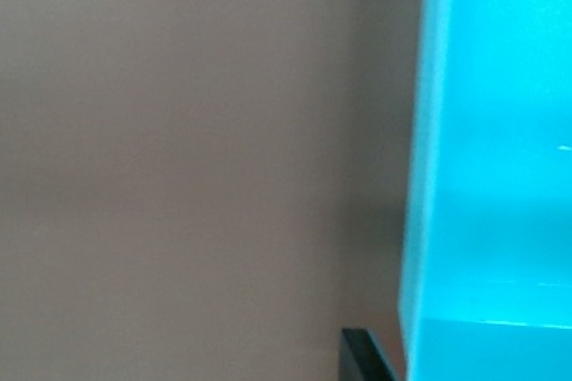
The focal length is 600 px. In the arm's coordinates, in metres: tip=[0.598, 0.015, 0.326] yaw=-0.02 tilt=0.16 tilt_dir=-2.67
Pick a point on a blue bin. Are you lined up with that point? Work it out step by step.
Blue bin: at (549, 280)
Where the gripper would land: (250, 122)
Error right in the image ≈ 0.242 m
Error up in the image ≈ -0.126 m
Image right, in the arm's axes = (cos(yaw), sin(yaw)) = (cos(-0.02), sin(-0.02)) = (1.000, -0.020)
Image up, in the arm's axes = (-sin(yaw), cos(yaw)) = (0.020, 1.000)
Move = error right * image right + error up * image up = 0.242 * (1.000, -0.020) + (-0.126) * (0.020, 1.000) = (0.239, -0.131) m
New position = tip + move = (0.598, 0.015) + (0.239, -0.131) = (0.837, -0.116) m
Length of the move = sqrt(0.239^2 + (-0.131)^2) = 0.273 m
Lined up (within 0.02 m)? 0.273 >= 0.02, so no
